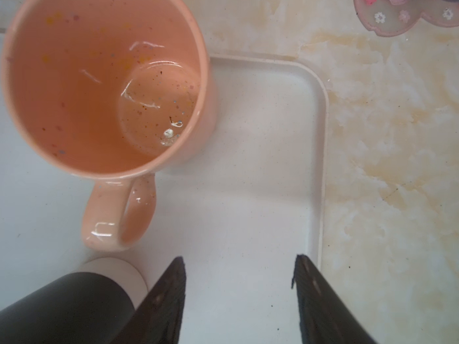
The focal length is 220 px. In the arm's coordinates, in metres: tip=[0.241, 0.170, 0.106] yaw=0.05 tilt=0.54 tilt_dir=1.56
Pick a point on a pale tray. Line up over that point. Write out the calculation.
Pale tray: at (237, 217)
Going straight down, the gripper lands at: (235, 218)
Error right in the picture ≈ 0.002 m
Error up in the picture ≈ 0.001 m
Picture right, in the arm's axes = (cos(yaw), sin(yaw)) = (cos(0.05), sin(0.05)) = (0.999, 0.050)
Picture up, in the arm's axes = (-sin(yaw), cos(yaw)) = (-0.050, 0.999)
Move = error right × picture right + error up × picture up = 0.002 × (0.999, 0.050) + 0.001 × (-0.050, 0.999) = (0.002, 0.001) m
Goal = tip + move = (0.241, 0.170) + (0.002, 0.001) = (0.243, 0.171) m
Length of the move = √(0.002² + 0.001²) = 0.002 m
Lined up to begin with (within 0.02 m)? 0.002 < 0.02, so yes
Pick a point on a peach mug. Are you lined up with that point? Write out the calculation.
Peach mug: at (125, 66)
Going straight down, the gripper lands at: (235, 218)
Error right in the picture ≈ -0.084 m
Error up in the picture ≈ 0.112 m
Picture right, in the arm's axes = (cos(yaw), sin(yaw)) = (cos(0.05), sin(0.05)) = (0.999, 0.050)
Picture up, in the arm's axes = (-sin(yaw), cos(yaw)) = (-0.050, 0.999)
Move = error right × picture right + error up × picture up = -0.084 × (0.999, 0.050) + 0.112 × (-0.050, 0.999) = (-0.090, 0.108) m
Goal = tip + move = (0.241, 0.170) + (-0.090, 0.108) = (0.151, 0.278) m
Length of the move = √((-0.090)² + 0.108²) = 0.141 m
Lined up (within 0.02 m)? 0.141 ≥ 0.02, so no
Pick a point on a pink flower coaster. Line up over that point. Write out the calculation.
Pink flower coaster: at (391, 5)
Going straight down, the gripper lands at: (235, 218)
Error right in the picture ≈ 0.144 m
Error up in the picture ≈ 0.182 m
Picture right, in the arm's axes = (cos(yaw), sin(yaw)) = (cos(0.05), sin(0.05)) = (0.999, 0.050)
Picture up, in the arm's axes = (-sin(yaw), cos(yaw)) = (-0.050, 0.999)
Move = error right × picture right + error up × picture up = 0.144 × (0.999, 0.050) + 0.182 × (-0.050, 0.999) = (0.135, 0.189) m
Goal = tip + move = (0.241, 0.170) + (0.135, 0.189) = (0.376, 0.359) m
Length of the move = √(0.135² + 0.189²) = 0.232 m
Lined up to begin with (within 0.02 m)? 0.232 ≥ 0.02, so no
